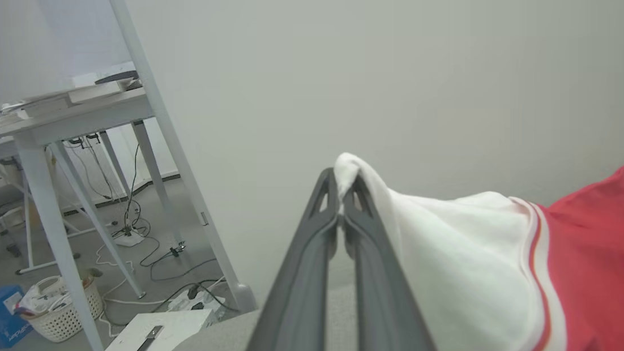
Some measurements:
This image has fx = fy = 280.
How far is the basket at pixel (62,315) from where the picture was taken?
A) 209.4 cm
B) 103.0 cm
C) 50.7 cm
B
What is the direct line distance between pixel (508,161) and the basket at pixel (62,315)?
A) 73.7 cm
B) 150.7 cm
B
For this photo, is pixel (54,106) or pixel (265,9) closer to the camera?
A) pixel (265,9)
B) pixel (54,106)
A
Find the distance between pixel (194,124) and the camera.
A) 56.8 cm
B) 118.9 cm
A
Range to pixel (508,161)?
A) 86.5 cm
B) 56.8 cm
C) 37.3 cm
B
